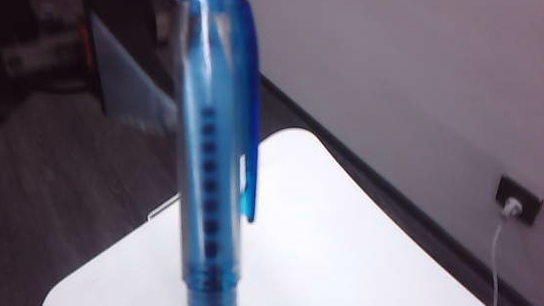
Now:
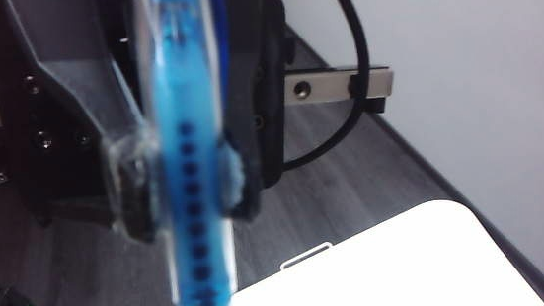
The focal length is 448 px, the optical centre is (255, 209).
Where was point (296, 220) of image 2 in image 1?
[175, 176]
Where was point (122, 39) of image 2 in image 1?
moved
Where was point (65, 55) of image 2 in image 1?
moved
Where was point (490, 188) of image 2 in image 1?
[346, 118]
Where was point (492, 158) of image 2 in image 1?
[343, 89]
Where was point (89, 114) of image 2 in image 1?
moved
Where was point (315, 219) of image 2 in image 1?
hidden
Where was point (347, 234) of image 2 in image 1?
hidden
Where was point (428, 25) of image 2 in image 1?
out of view
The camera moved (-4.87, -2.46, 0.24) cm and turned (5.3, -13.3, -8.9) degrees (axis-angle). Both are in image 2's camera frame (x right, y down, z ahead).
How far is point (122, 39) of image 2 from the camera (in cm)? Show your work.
In image 1: it moved, so can't triangulate
Depth ≈ 12.6 cm
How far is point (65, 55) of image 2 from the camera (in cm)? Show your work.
In image 1: it moved, so can't triangulate
Depth ≈ 11.3 cm
